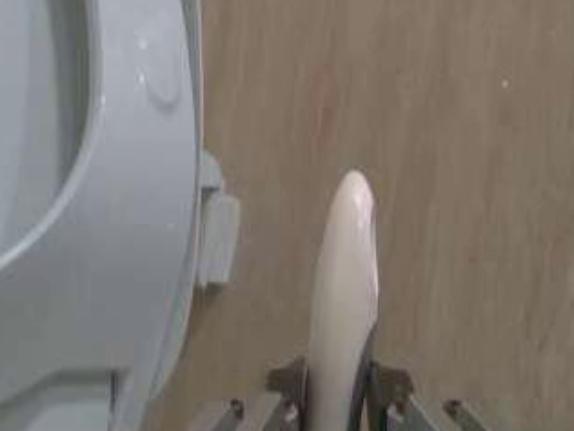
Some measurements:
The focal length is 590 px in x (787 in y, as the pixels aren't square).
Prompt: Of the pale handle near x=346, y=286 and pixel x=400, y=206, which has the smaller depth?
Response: pale handle near x=346, y=286

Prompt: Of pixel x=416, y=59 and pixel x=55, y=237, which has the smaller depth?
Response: pixel x=55, y=237

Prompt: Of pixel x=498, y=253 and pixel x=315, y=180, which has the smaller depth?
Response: pixel x=498, y=253

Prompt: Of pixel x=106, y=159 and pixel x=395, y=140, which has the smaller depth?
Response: pixel x=106, y=159

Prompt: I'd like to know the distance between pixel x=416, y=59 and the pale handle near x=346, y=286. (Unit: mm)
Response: 524

